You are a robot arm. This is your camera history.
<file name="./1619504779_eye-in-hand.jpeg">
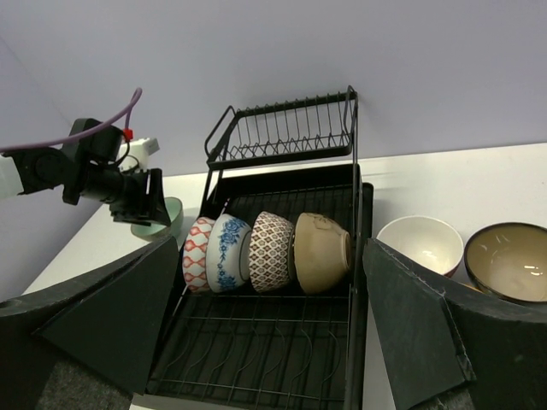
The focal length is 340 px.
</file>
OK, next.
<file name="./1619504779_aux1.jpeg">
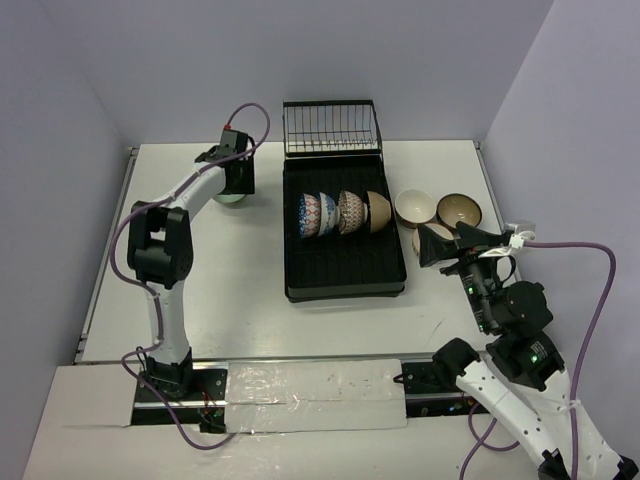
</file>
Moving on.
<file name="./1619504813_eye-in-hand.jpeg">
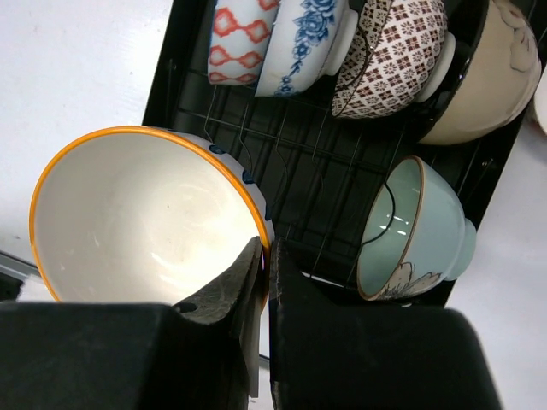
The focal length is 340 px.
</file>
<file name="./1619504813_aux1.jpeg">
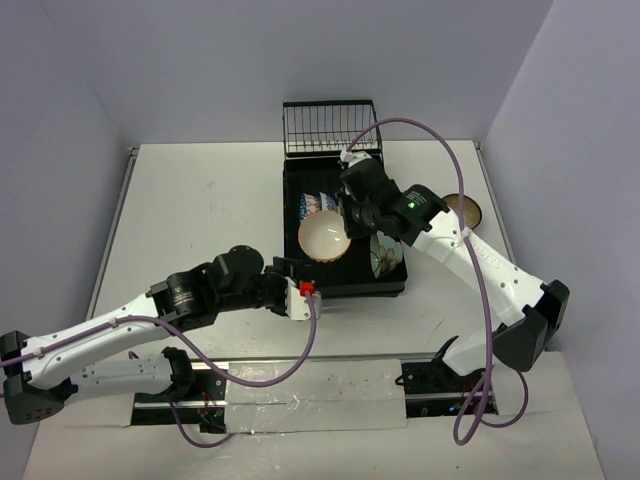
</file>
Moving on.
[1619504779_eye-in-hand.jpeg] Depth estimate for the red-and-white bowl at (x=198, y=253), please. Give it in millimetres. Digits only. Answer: 471
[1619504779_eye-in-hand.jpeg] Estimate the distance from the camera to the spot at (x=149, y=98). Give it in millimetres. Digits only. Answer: 797
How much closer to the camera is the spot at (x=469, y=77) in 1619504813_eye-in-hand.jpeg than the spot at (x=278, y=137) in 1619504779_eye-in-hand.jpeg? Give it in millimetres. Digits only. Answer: 553
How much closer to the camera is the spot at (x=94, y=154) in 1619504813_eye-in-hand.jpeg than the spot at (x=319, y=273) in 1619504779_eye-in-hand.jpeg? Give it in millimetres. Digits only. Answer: 277
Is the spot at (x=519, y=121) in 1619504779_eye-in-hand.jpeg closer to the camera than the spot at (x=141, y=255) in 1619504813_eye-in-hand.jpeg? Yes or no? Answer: no
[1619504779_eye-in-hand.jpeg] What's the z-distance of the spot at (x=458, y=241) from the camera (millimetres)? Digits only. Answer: 459
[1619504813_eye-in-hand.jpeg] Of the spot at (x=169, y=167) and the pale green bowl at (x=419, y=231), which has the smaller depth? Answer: spot at (x=169, y=167)
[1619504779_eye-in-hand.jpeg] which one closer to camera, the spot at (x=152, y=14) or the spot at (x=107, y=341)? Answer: spot at (x=107, y=341)
